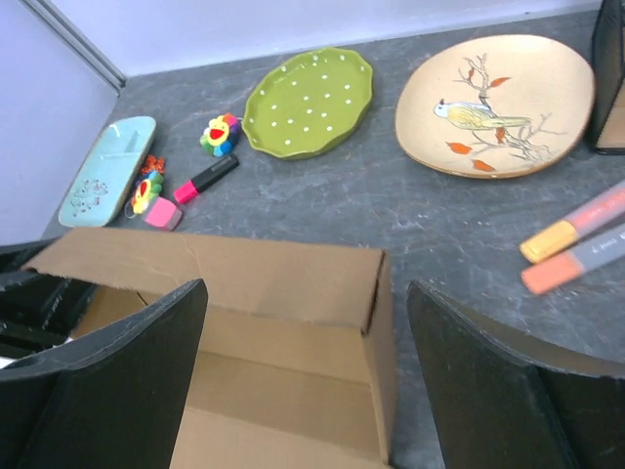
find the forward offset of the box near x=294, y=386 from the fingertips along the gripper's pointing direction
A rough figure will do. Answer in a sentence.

It's 5 centimetres.

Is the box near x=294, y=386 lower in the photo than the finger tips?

Yes.

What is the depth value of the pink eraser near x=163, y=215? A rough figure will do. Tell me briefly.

Depth: 54 centimetres.

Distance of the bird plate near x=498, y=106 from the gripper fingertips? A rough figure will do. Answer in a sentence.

It measures 38 centimetres.

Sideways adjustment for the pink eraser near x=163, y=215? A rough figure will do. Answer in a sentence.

That's 20 centimetres to the left.

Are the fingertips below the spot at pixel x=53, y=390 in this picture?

No.

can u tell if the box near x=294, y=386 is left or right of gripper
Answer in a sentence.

Pretty sure it's left.

